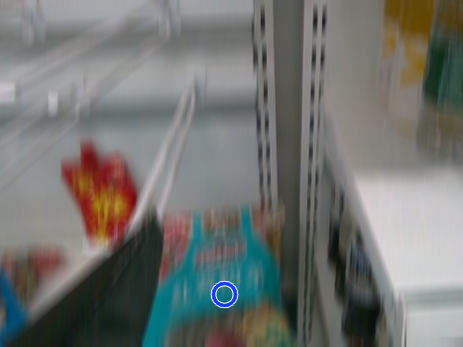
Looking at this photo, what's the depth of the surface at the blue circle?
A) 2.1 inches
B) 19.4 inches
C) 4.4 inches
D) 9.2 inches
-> B
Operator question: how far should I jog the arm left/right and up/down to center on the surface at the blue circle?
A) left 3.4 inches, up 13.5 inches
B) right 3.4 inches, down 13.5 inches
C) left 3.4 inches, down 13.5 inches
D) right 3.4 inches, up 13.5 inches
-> C
